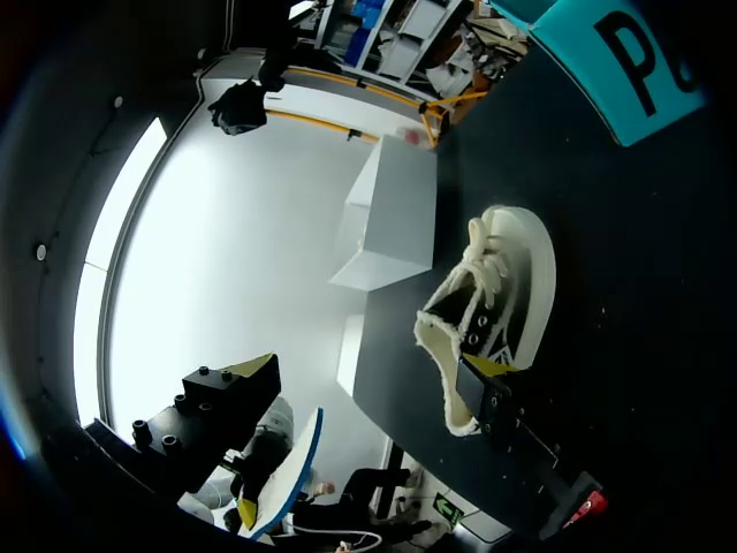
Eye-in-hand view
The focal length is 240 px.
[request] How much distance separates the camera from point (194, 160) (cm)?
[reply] 146.8 centimeters
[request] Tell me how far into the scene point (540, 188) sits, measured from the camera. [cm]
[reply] 22.9 centimeters
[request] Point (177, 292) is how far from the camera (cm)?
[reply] 130.6 centimeters
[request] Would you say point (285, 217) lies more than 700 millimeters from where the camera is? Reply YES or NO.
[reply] YES
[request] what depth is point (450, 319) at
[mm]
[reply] 199 millimeters
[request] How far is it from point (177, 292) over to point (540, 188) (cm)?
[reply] 189.7 centimeters
